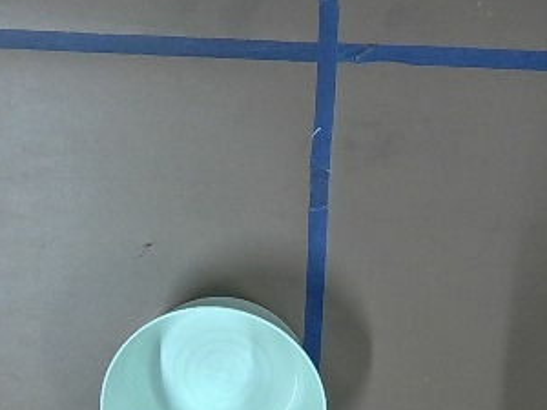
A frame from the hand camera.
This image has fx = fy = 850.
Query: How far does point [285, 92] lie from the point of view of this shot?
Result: about 44.4 centimetres
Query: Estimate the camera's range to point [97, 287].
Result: about 48.0 centimetres
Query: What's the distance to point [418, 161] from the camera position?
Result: about 44.9 centimetres
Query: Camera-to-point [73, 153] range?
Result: about 46.1 centimetres
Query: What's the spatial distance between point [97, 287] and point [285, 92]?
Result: about 15.3 centimetres
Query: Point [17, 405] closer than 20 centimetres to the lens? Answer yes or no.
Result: no
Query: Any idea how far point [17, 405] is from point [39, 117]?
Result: about 17.2 centimetres
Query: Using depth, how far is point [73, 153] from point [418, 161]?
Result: about 18.5 centimetres
